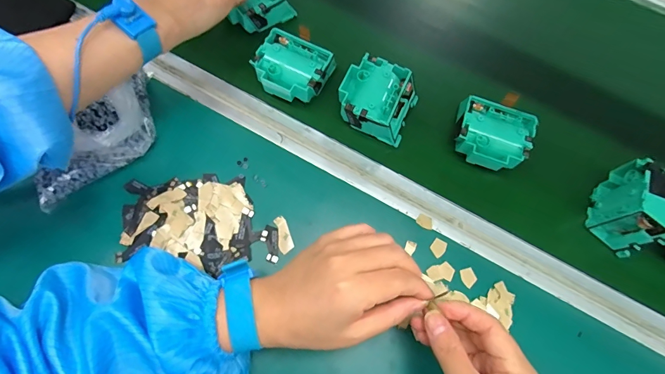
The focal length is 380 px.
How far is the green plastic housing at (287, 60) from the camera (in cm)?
41.8
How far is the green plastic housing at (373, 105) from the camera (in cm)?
41.1
